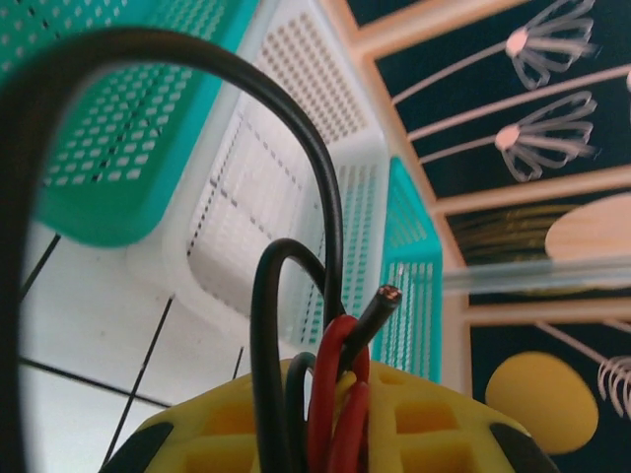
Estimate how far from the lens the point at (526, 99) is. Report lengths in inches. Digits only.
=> 20.2
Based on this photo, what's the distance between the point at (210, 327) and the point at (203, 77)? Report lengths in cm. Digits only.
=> 21.6
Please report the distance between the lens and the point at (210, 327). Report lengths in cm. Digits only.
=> 35.6
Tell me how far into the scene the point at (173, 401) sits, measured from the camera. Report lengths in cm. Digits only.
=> 31.2
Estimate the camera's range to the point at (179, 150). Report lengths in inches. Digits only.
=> 8.6
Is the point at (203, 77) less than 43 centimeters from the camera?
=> Yes
